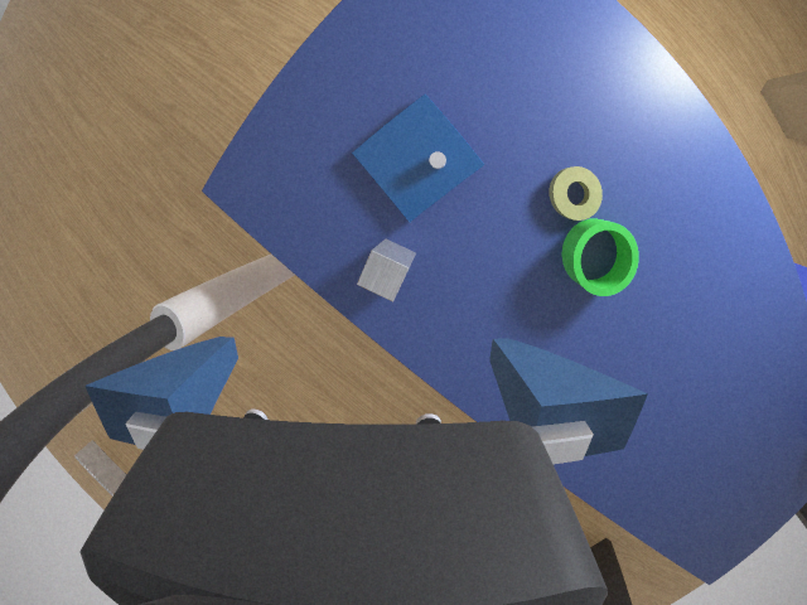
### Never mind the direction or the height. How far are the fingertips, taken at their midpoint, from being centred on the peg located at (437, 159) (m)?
0.089

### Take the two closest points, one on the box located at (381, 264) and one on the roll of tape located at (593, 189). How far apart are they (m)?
0.194

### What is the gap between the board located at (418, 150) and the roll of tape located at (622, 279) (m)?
0.145

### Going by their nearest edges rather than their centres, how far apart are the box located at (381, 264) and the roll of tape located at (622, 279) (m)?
0.199

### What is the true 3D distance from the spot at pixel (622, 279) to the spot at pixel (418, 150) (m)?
0.312

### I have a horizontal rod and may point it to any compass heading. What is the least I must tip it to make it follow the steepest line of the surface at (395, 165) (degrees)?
0

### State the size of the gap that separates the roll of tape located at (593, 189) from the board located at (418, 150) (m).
0.092

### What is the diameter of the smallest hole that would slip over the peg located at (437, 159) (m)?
0.020

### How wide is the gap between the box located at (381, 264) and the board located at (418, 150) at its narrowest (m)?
0.035

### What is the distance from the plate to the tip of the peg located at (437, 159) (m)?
0.024

